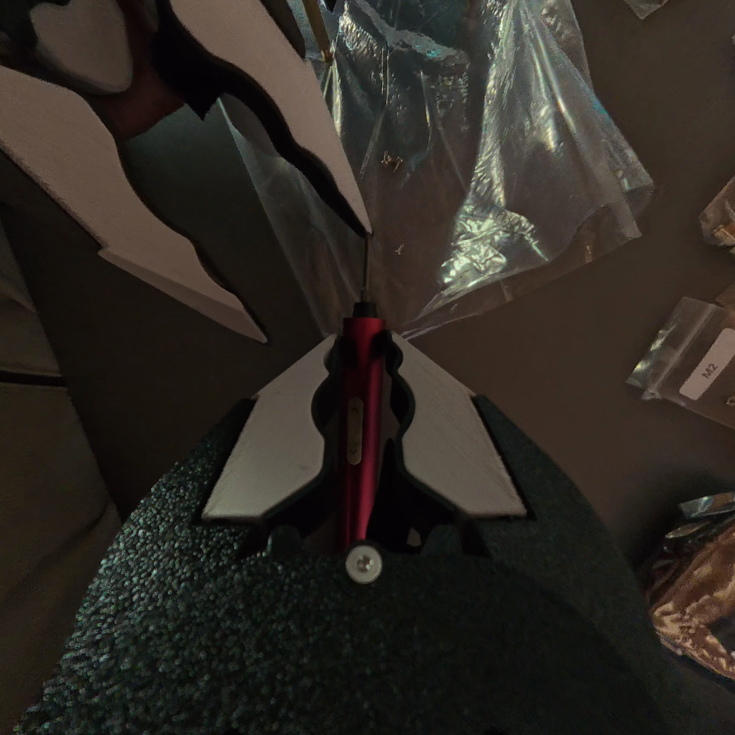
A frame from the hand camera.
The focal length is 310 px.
[INFO] camera-to-pixel [475, 4] distance: 139 millimeters
[INFO] camera-to-pixel [340, 164] distance: 122 millimeters
[INFO] camera-to-pixel [451, 319] distance: 151 millimeters
[INFO] camera-to-pixel [491, 188] distance: 143 millimeters
